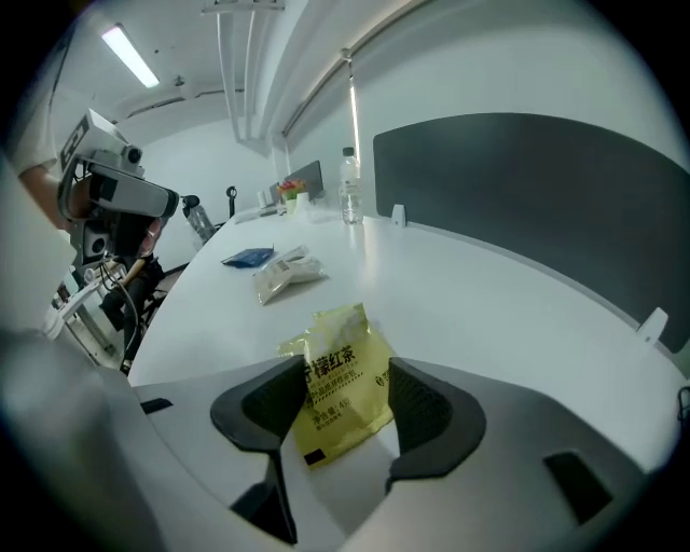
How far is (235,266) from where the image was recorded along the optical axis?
292 mm

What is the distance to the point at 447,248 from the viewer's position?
0.912ft

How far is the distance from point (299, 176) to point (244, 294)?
3.262 ft

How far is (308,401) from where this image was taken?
0.096m

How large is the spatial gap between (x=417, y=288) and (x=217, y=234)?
0.927 metres

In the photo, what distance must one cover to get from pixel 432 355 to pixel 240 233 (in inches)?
28.60

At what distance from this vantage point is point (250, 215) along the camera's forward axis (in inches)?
43.16

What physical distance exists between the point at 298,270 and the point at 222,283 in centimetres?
15.2

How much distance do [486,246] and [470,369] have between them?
0.931 feet

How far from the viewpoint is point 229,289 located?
0.223m

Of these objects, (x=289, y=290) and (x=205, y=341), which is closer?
(x=205, y=341)

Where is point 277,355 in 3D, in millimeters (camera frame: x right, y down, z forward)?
(-60, 66, 128)

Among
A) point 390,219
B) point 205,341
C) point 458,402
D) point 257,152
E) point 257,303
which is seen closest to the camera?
point 458,402

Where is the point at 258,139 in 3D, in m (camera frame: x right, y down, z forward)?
(-1.602, -2.533, 2.213)

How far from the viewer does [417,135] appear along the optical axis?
0.272 m

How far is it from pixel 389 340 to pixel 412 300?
0.060 meters

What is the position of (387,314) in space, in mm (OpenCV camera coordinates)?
(41, 35, 157)

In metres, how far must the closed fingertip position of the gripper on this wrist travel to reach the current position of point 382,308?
0.076

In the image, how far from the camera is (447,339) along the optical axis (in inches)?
4.86

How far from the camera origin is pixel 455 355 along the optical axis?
0.359ft

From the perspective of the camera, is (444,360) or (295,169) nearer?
(444,360)

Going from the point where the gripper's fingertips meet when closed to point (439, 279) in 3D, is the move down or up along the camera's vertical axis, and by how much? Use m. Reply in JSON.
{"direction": "up", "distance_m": 0.052}

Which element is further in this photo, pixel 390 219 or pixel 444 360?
pixel 390 219

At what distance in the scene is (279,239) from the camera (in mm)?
415

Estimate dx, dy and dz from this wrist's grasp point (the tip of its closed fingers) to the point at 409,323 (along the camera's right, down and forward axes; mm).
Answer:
(65, -11, 37)

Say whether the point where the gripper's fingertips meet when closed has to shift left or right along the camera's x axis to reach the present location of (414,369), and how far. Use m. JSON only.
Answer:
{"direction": "right", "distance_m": 0.040}

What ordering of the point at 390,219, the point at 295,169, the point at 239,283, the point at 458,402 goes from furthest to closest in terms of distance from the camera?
the point at 295,169
the point at 390,219
the point at 239,283
the point at 458,402
